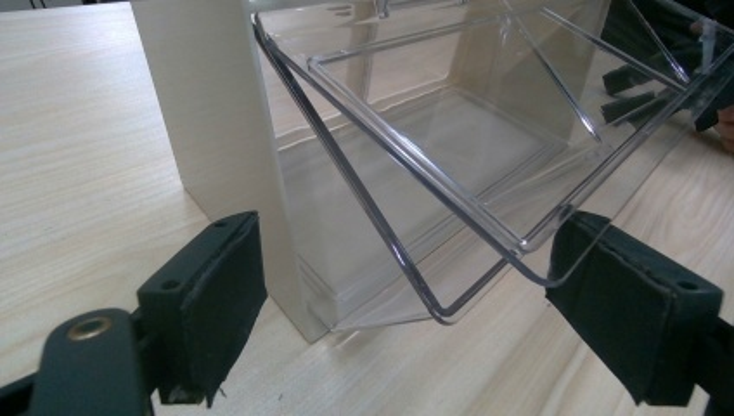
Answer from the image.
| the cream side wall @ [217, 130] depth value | 14.2 centimeters |
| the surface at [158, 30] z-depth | 14.3 centimeters |
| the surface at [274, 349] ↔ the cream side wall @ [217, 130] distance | 9.4 centimeters |
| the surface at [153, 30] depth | 14.7 centimeters |
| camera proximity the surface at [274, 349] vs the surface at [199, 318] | the surface at [199, 318] |
